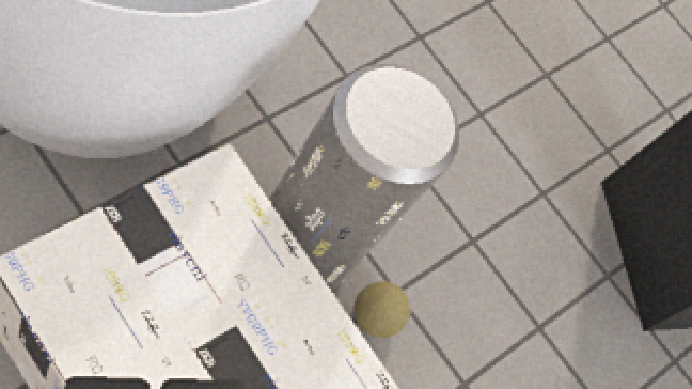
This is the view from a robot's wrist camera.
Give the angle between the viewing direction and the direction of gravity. ~33 degrees
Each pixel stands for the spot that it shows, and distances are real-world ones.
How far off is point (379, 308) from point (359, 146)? ~12.1cm
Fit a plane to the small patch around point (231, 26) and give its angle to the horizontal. ~89 degrees
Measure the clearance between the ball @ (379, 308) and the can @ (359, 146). ~1.0cm
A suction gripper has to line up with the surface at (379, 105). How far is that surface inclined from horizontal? ~0 degrees
